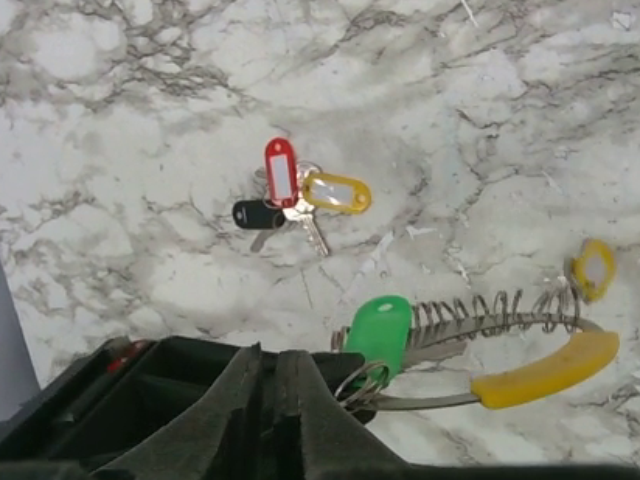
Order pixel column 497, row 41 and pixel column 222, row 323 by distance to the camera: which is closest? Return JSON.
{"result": "pixel column 497, row 41"}
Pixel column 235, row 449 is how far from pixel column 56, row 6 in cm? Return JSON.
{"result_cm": 52}
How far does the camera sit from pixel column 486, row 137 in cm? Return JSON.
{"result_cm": 36}
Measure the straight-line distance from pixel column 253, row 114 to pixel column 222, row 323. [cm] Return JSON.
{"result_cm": 18}
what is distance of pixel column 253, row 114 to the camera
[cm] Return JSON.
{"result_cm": 44}
